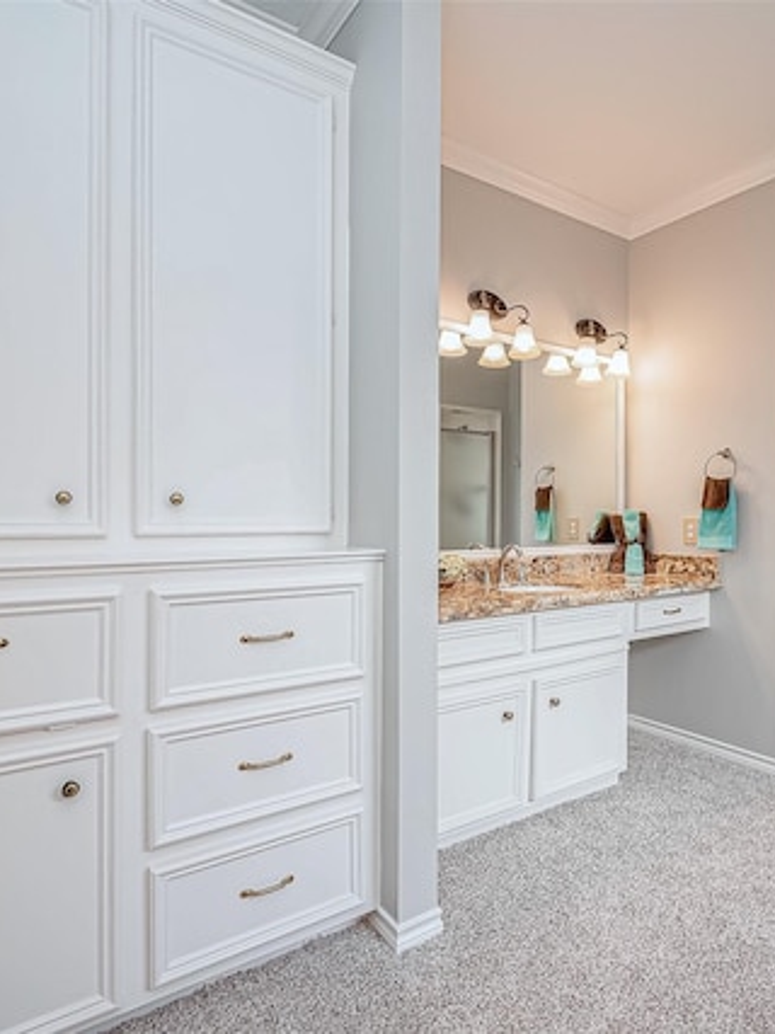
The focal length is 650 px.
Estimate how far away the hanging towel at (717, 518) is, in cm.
291.2
